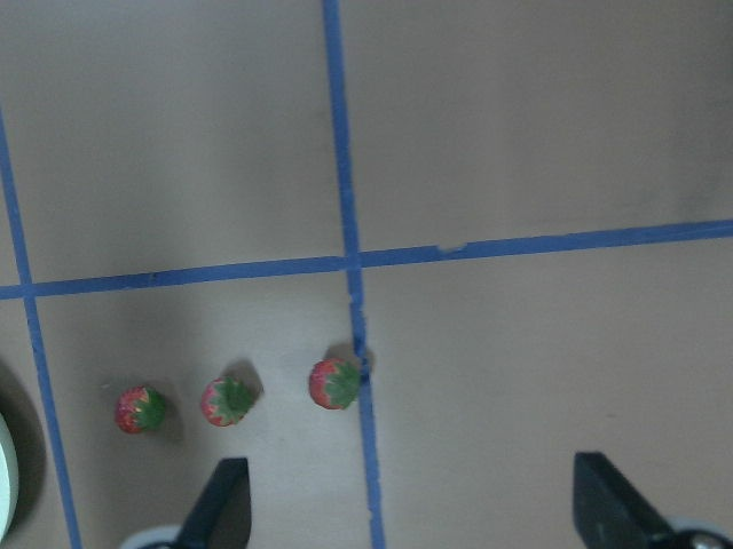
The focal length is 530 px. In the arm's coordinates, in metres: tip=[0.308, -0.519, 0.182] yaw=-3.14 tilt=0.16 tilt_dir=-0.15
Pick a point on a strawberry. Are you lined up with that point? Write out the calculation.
Strawberry: pixel (335, 376)
Where the gripper would land: (435, 346)
Offset right in the image ≈ -0.059 m
Offset up in the image ≈ -0.014 m
Image right, in the arm's axes = (cos(yaw), sin(yaw)) = (cos(-3.14), sin(-3.14)) = (-1.000, -0.002)
Image up, in the arm's axes = (-sin(yaw), cos(yaw)) = (0.002, -1.000)
Move = offset right × image right + offset up × image up = -0.059 × (-1.000, -0.002) + (-0.014) × (0.002, -1.000) = (0.059, 0.014) m
Target = tip + move = (0.308, -0.519) + (0.059, 0.014) = (0.367, -0.505) m
Length of the move = √(0.059² + 0.014²) = 0.061 m
Lined up (within 0.02 m)? 0.061 ≥ 0.02, so no
